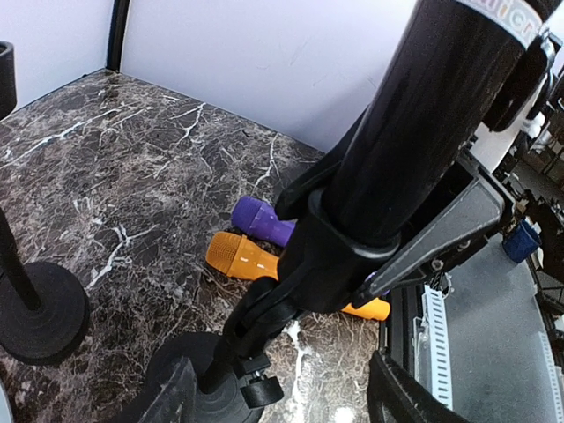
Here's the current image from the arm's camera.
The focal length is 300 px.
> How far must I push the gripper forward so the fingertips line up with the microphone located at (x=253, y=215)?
26.8 cm.
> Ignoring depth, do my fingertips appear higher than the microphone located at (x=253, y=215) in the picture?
No.
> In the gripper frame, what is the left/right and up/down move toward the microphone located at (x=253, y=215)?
Left: 3.0 cm, down: 6.3 cm.
